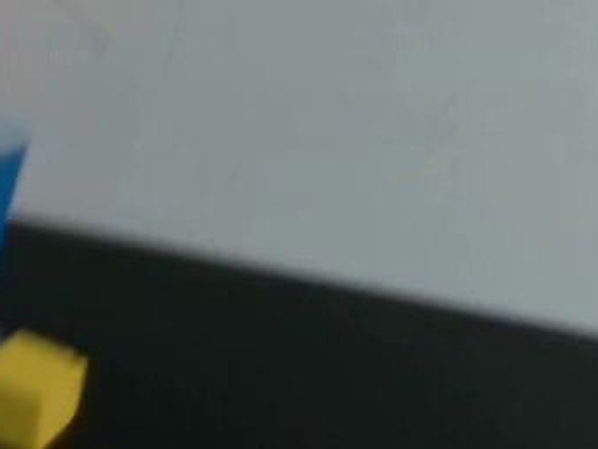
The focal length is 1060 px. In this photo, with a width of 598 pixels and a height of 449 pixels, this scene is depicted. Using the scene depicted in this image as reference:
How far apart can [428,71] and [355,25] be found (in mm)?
49

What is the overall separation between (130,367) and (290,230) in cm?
16.1

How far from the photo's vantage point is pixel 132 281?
0.594 metres

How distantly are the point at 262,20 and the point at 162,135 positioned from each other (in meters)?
0.094

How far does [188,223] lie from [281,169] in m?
0.069

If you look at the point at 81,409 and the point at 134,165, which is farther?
the point at 134,165

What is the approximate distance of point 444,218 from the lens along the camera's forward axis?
25.28 inches

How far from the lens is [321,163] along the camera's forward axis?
0.629 meters

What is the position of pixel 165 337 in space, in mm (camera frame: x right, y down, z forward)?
(-68, 58, 556)

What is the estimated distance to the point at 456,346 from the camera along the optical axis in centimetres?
60.6

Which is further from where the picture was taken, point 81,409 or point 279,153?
point 279,153

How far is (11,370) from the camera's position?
0.462m

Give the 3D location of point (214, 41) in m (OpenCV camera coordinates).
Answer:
(-0.047, -0.103, 0.597)

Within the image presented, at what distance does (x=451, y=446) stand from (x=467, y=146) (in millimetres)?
183

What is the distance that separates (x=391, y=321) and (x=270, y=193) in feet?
0.352

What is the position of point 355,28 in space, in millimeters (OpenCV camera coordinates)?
(31, -109, 587)

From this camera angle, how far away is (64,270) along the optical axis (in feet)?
1.925

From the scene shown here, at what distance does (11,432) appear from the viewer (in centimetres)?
46.1

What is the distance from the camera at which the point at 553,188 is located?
2.056 feet

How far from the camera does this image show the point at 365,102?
608 millimetres
